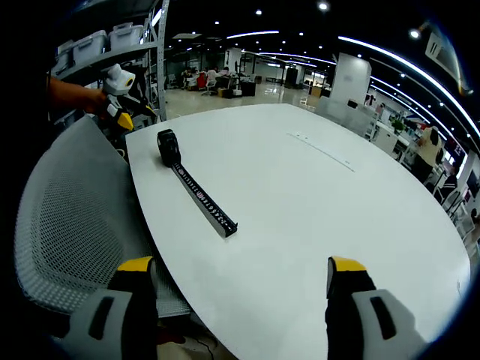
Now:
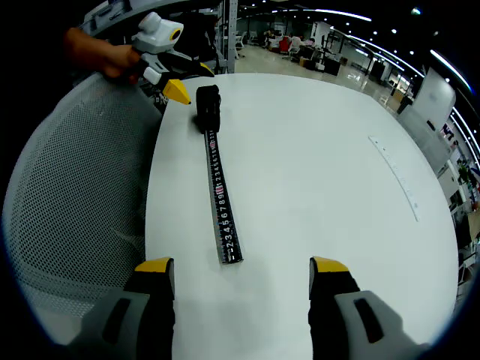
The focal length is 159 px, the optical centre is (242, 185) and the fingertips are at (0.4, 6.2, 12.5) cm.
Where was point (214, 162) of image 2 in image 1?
[187, 181]
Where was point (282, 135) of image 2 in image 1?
[226, 154]
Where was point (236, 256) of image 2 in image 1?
[232, 226]
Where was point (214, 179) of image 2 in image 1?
[193, 191]
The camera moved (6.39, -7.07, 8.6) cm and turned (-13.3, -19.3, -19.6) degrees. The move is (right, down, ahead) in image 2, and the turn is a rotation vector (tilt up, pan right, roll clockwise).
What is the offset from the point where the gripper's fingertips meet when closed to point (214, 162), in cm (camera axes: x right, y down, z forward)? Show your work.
Same point in image 1: (187, 181)
Lens distortion: small
Without the rotation = (187, 181) rotated by (13.3, 19.3, 19.6) degrees = (251, 136)
Shift in x = 251 − 214 = 37 px
Pixels from centre = 251 − 242 = 9 px
Depth = (focal length × move right − pixels from centre × move ahead) / shift = (159 × 6.39 − 9 × 8.6) / 37 = (1016.01 − 77.4) / 37 = 938.61 / 37 = 25.4 cm
Right of the camera ≈ -4.7 cm
Down from the camera ≈ -3.8 cm
Offset = (right, down, depth) − fingertips = (-4.7, -3.8, 25.4) − (0.4, 6.2, 12.5) = (-5.1, -10.0, 12.9) cm
Would the fingertips close on that exact spot? no
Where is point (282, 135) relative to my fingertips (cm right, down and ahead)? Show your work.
Same point in image 1: (226, 154)
Lens distortion: too large to triangulate
Depth ≈ 31.9 cm
Right of the camera ≈ 8.5 cm
Down from the camera ≈ -10.8 cm
Offset = (right, down, depth) − fingertips = (8.5, -10.8, 31.9) − (0.4, 6.2, 12.5) = (8.1, -17.0, 19.4) cm
Would the fingertips close on that exact spot? no
